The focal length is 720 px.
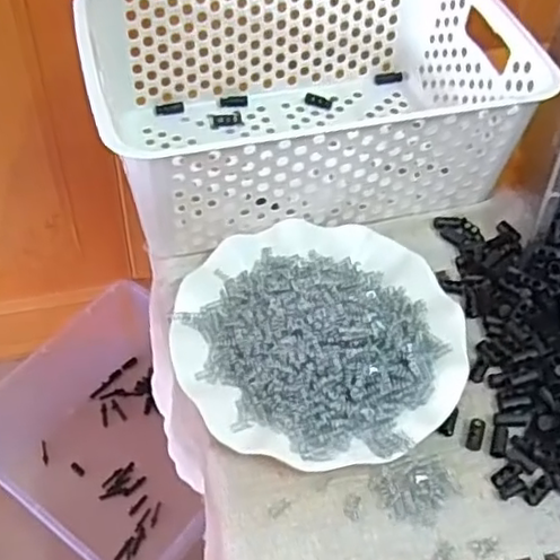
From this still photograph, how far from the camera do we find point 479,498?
416 mm

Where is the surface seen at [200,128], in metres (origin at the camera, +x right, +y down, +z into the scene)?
(-0.068, -0.129, 0.610)

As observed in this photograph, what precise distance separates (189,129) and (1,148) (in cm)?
25.4

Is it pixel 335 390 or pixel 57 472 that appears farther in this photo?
pixel 57 472

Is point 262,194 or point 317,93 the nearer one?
point 262,194

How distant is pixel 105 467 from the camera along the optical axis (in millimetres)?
927

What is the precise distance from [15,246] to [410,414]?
589 millimetres

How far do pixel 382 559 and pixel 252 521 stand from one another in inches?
2.90

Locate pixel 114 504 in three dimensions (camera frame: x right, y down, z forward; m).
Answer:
(-0.209, 0.283, 0.897)

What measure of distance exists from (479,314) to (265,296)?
0.150m

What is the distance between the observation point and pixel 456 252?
0.532m

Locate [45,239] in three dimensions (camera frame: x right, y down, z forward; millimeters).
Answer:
(-281, -48, 853)

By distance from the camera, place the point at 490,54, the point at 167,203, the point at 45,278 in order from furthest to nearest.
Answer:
the point at 45,278, the point at 490,54, the point at 167,203

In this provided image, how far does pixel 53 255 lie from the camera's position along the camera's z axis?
34.55 inches

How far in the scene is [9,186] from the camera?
0.784 metres

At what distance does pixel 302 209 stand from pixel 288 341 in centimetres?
12.6

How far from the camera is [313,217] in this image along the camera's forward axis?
20.59 inches

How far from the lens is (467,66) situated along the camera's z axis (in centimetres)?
59.2

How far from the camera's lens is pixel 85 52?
1.584 feet

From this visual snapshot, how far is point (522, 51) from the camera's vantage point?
0.518 m

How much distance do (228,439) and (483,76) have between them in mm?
353

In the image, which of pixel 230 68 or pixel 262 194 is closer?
pixel 262 194

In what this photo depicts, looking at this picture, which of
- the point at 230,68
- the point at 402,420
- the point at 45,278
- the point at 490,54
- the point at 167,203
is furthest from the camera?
the point at 45,278
